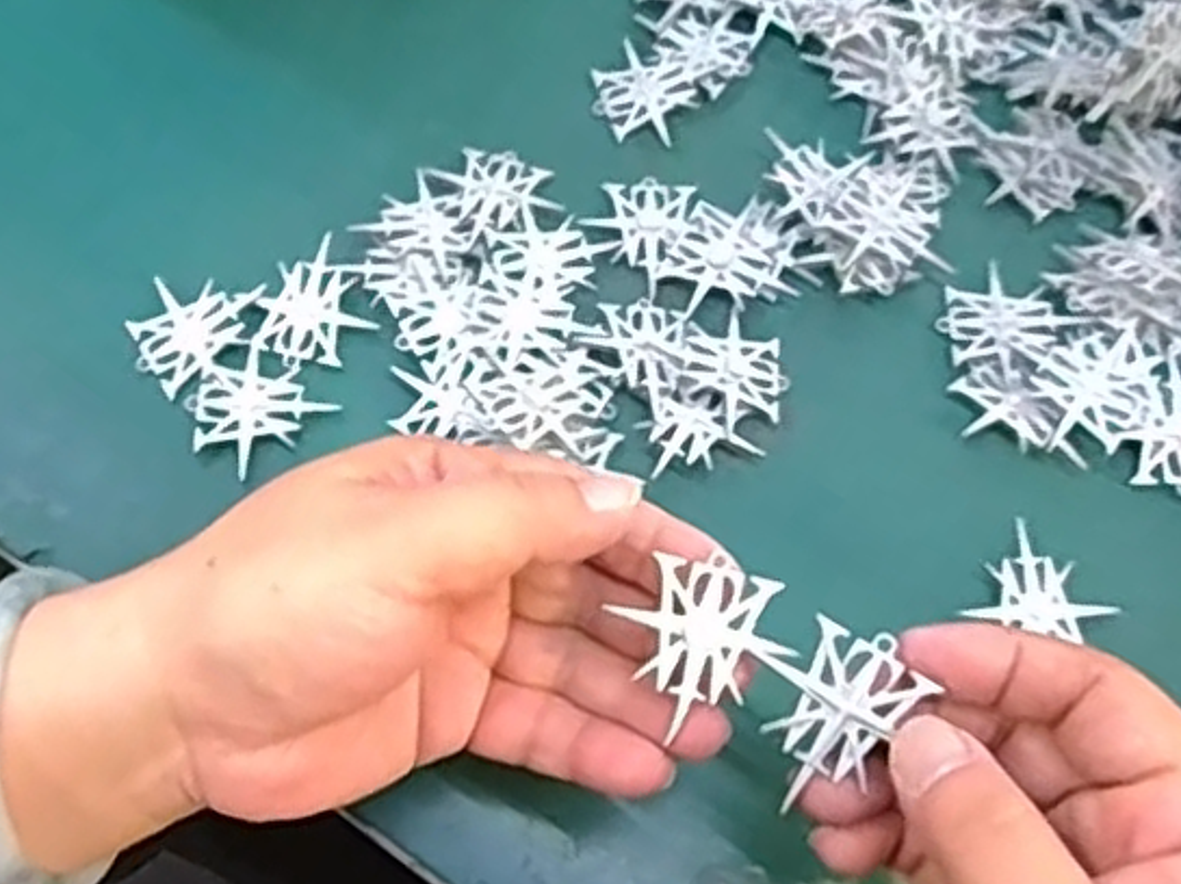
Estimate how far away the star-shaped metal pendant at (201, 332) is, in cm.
35.8
